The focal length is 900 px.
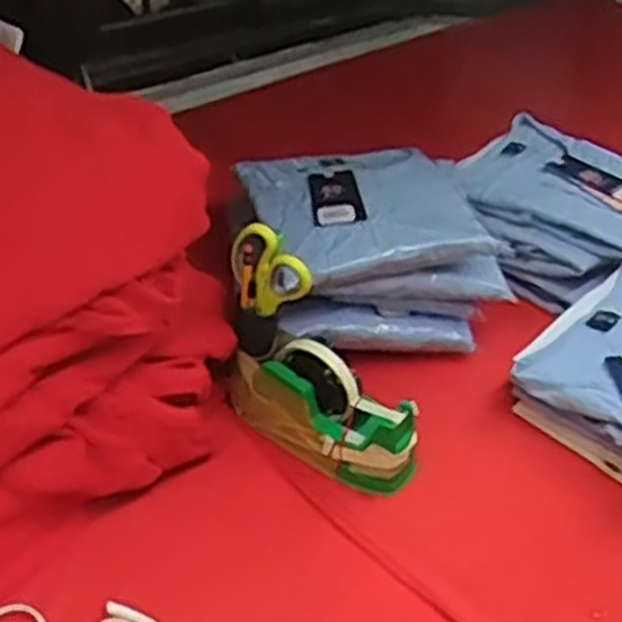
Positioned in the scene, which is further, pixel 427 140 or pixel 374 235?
pixel 427 140

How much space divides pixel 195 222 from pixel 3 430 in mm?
202

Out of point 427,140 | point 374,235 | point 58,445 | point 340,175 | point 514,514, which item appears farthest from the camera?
point 427,140

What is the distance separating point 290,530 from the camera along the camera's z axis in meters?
0.732

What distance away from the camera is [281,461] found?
794 millimetres

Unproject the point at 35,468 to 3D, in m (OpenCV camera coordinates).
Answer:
(-0.205, 0.118, 0.685)

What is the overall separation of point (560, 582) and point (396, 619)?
0.460 ft

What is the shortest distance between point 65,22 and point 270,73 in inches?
15.17

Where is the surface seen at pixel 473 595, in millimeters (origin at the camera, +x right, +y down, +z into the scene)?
(127, 222, 692)

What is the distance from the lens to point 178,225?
67.5 cm

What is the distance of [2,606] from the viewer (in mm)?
661

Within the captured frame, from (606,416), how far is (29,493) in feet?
1.573

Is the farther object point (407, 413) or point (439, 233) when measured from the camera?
point (439, 233)

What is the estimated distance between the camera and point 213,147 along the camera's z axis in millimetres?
1647

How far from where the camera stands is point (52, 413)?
679 millimetres

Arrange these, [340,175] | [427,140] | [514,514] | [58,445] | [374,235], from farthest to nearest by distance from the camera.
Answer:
[427,140], [340,175], [374,235], [514,514], [58,445]

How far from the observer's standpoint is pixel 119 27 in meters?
1.573

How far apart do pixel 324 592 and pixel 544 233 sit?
1.597 feet

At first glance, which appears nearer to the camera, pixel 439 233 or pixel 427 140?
pixel 439 233

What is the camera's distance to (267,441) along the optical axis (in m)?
0.812

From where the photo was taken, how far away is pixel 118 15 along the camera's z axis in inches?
64.26

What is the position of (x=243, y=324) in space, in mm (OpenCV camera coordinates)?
(-60, 12, 810)

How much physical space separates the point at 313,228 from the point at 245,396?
0.564 feet
